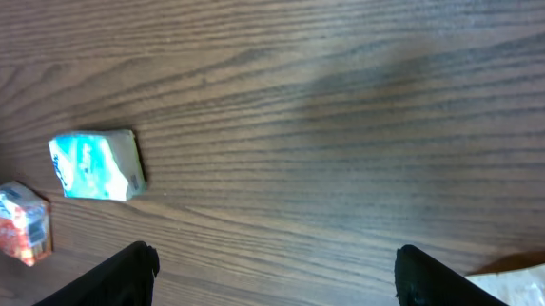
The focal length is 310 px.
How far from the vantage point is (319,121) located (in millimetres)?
193

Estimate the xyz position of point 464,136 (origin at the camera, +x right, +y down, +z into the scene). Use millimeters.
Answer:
(106, -9, 165)

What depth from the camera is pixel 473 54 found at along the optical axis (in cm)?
15.2

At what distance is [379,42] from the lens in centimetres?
16.6

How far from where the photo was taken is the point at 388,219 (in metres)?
0.196

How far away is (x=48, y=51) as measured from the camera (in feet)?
0.848

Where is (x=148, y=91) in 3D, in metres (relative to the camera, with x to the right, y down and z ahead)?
(-0.093, -0.046, 0.233)

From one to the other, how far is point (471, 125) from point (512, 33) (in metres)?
0.048

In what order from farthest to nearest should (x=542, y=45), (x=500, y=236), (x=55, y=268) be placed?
(x=55, y=268) > (x=500, y=236) > (x=542, y=45)

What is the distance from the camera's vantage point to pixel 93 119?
0.866 feet

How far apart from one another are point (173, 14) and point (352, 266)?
8.35 inches

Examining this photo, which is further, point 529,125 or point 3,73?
point 3,73

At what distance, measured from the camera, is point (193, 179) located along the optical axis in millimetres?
244

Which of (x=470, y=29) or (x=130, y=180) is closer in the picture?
(x=470, y=29)

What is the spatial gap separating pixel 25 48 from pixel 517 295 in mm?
398

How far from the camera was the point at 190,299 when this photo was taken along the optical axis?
0.292 meters

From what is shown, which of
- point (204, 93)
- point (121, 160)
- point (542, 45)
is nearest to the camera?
point (542, 45)

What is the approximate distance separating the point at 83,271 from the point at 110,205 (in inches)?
4.39

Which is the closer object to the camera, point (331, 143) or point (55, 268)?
point (331, 143)

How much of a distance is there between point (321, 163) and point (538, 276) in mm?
131

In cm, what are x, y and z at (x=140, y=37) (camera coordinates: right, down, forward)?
(-9.4, -8.3, 22.1)

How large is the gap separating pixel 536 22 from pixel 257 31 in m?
0.143

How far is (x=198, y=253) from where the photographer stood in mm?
269
